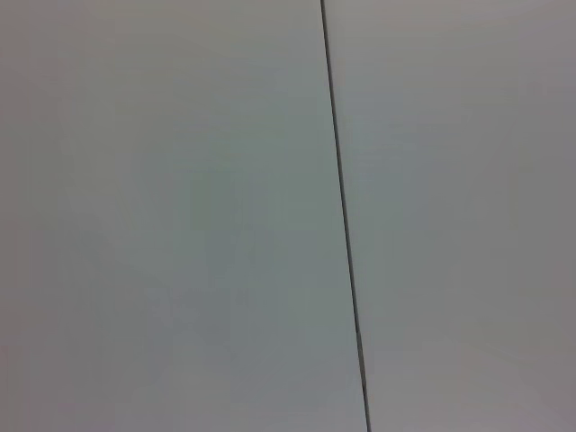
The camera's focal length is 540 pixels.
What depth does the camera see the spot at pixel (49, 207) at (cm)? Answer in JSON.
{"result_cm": 44.3}
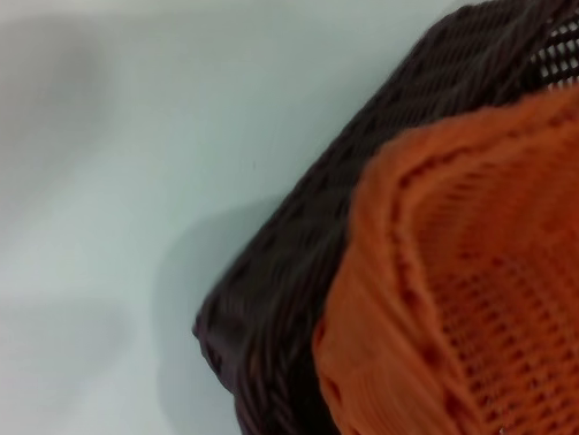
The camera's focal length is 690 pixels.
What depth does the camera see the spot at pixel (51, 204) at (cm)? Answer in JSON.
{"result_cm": 27.9}
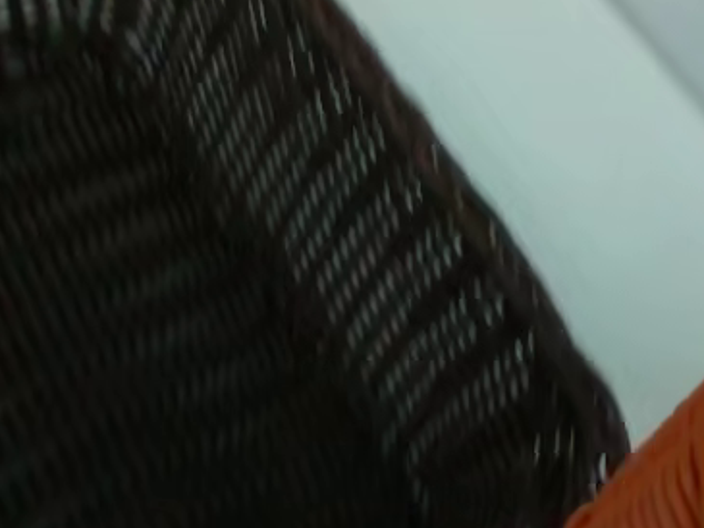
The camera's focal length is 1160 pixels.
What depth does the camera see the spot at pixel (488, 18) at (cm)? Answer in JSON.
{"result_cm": 59.6}
